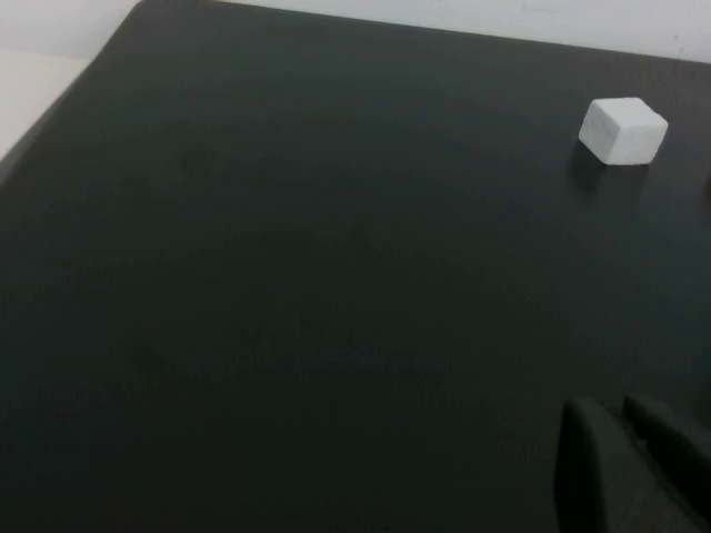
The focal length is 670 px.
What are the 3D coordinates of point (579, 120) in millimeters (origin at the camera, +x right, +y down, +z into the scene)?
(149, -103, 458)

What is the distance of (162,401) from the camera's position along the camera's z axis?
231mm

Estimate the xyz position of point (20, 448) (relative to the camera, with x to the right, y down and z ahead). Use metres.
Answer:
(-0.104, 0.054, 0.211)

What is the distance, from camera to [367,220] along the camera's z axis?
1.093 ft

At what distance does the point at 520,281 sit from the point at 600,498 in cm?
23.1

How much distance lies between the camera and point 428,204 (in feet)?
1.152

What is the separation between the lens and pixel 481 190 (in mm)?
370

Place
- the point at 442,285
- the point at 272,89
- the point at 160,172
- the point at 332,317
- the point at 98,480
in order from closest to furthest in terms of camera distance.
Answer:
the point at 98,480 → the point at 332,317 → the point at 442,285 → the point at 160,172 → the point at 272,89

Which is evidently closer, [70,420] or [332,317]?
[70,420]

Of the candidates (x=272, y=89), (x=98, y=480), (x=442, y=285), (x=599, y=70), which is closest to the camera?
(x=98, y=480)

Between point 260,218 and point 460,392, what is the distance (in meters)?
0.132

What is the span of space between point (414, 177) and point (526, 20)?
0.273 meters

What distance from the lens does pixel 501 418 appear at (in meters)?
0.245

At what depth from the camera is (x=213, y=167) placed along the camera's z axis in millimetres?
354

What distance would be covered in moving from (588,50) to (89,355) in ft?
1.607

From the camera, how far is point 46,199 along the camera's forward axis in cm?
31.4

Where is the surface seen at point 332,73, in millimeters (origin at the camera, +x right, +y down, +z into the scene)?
(-17, -138, 470)

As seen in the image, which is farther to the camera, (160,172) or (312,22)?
(312,22)

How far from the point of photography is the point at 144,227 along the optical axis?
1.006 feet

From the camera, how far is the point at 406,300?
28.9 centimetres

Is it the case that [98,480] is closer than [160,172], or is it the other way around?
[98,480]

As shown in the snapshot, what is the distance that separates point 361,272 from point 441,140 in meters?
0.145

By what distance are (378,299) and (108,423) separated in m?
0.118
